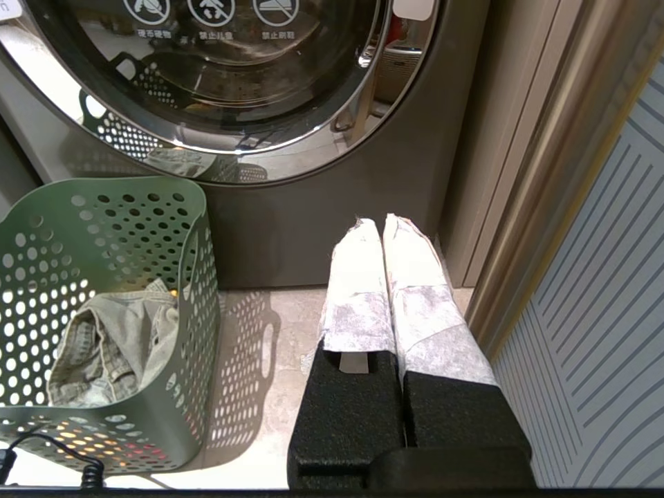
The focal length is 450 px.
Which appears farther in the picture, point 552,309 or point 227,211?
point 227,211

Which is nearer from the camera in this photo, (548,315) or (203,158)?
(548,315)

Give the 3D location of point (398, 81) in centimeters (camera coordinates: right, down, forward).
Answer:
(8.5, -21.4, 56.4)

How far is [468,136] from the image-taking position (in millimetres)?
696

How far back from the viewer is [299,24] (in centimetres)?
52.1

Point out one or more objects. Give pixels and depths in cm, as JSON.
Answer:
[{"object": "clothes", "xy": [108, 339], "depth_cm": 69.0}, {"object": "basket", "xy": [108, 228], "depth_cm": 73.3}]

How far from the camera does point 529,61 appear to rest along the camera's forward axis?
0.541 metres

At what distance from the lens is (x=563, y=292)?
35.5 cm

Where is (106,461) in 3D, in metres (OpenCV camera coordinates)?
(-0.311, 0.294, 0.619)

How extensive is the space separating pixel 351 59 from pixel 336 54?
0.020 meters

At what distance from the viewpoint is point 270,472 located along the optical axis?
67.0 centimetres

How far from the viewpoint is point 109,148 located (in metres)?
0.625

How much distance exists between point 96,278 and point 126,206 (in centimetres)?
16.7

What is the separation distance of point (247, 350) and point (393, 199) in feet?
1.221

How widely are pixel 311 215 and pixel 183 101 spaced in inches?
9.98

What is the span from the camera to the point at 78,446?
563mm

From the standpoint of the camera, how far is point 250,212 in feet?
2.340

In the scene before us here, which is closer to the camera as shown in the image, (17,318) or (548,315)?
(548,315)
